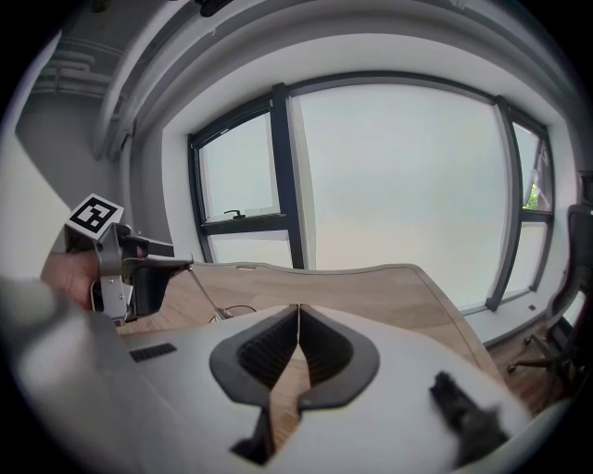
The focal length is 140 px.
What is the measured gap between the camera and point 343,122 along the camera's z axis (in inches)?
26.64

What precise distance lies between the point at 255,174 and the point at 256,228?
385 mm

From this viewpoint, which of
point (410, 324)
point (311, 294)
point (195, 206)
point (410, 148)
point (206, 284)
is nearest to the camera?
point (410, 324)

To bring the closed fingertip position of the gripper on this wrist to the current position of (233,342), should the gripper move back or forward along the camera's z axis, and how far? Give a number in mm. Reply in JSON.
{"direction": "back", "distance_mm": 49}

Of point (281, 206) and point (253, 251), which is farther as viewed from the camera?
point (253, 251)

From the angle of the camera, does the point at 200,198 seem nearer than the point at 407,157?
No

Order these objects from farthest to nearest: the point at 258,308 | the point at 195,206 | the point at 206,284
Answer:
the point at 195,206 → the point at 206,284 → the point at 258,308

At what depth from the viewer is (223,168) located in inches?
39.07

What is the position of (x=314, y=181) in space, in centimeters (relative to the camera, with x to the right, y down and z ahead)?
(9.5, -33.1, 82.0)

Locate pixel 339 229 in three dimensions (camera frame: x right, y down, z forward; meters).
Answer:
(0.249, -0.042, 0.840)

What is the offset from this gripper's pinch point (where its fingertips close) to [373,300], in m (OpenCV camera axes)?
(0.192, 0.107, 0.198)

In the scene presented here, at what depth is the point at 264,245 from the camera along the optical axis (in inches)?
40.16

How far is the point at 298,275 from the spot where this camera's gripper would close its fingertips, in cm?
38.8

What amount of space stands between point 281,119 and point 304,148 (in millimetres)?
223

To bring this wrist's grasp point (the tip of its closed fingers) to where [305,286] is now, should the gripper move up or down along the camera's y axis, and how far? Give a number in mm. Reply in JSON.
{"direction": "down", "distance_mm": 100}

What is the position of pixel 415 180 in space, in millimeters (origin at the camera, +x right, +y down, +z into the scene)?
(663, -319, 629)

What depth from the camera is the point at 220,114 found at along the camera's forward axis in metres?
0.82

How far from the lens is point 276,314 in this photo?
9.3cm

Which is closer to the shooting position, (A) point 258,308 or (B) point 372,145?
(A) point 258,308

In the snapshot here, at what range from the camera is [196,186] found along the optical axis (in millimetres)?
1047

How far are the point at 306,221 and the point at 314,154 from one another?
0.42 meters

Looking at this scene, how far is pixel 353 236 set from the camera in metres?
0.82

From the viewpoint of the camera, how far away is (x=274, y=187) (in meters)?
0.90

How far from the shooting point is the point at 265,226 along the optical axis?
93.1cm

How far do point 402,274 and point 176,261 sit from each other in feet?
1.86

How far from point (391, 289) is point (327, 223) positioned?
0.58 m

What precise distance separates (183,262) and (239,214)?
0.92m
